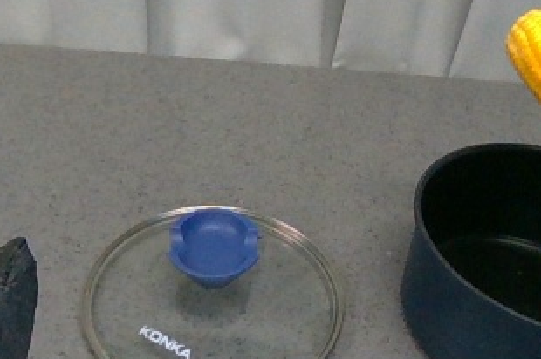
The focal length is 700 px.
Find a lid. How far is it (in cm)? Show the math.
Location: (213, 305)
Opposite edges: (84, 309), (342, 309)
Apparent size = 342 - 84 = 258 px
Real size: about 16.8 cm
Distance = focal length * real size / apparent size = 700 * 16.8 / 258 = 45.6 cm
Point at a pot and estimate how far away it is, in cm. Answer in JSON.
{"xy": [524, 239], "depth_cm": 51.9}
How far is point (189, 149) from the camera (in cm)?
60.9
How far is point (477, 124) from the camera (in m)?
0.674
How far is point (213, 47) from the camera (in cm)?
74.7
